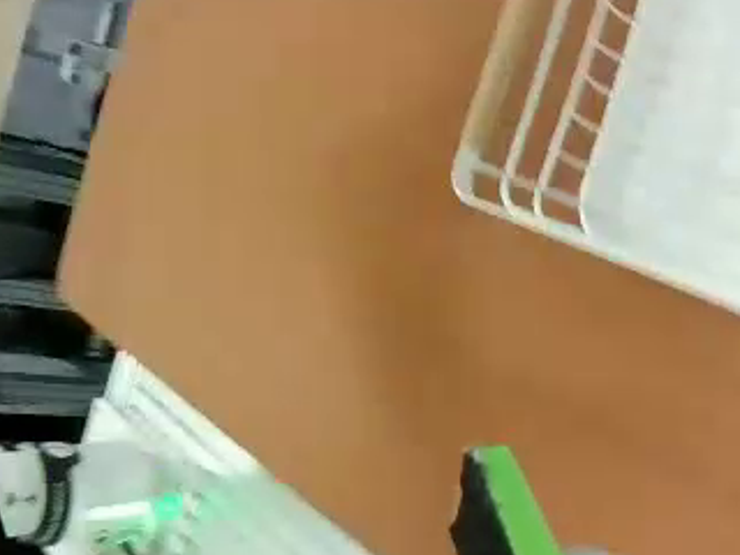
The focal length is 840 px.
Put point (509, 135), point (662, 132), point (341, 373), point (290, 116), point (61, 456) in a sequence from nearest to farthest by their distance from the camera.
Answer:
point (662, 132) < point (509, 135) < point (341, 373) < point (290, 116) < point (61, 456)

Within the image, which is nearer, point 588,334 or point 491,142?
point 588,334

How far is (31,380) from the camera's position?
88.47 inches

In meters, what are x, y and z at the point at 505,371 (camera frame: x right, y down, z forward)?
(0.095, 0.064, 0.577)

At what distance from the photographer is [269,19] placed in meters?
0.82

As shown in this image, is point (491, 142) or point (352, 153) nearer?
point (491, 142)

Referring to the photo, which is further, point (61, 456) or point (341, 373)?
point (61, 456)

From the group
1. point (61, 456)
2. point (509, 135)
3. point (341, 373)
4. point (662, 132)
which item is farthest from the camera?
point (61, 456)

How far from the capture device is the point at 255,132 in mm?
806

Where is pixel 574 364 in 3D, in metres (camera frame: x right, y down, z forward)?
(0.135, 0.056, 0.539)

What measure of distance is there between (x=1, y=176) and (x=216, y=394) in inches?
52.94

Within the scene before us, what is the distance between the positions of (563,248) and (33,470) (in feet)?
2.17

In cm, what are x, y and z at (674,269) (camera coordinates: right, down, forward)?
(18.9, -0.5, 49.8)

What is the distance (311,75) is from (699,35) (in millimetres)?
375

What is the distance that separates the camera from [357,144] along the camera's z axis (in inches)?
27.85

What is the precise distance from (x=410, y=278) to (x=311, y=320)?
0.375 feet

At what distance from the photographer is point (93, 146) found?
1027 millimetres

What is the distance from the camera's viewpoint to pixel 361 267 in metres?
0.68

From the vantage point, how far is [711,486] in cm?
46.0

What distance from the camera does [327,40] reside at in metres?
0.76

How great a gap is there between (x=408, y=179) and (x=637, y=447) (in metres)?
0.28

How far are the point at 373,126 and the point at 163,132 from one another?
1.082 ft

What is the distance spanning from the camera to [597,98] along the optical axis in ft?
1.82
